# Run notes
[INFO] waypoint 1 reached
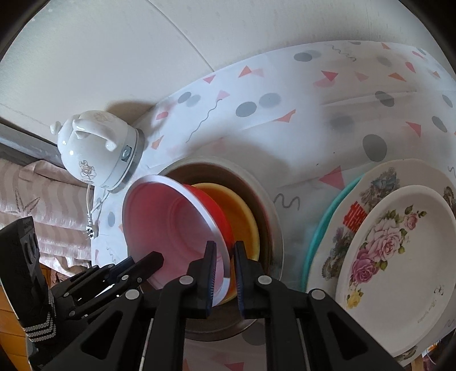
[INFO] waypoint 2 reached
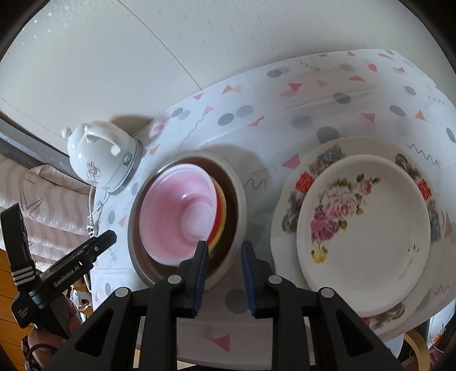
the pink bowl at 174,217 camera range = 233 mm
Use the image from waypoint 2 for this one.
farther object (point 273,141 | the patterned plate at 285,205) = Point 273,141
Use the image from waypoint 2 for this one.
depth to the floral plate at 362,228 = 134 mm
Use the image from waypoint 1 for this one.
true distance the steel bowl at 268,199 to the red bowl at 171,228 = 98 mm
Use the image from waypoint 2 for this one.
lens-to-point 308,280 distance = 123 mm
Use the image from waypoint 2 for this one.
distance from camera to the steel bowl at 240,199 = 160 mm
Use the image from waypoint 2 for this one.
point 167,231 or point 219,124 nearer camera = Point 167,231
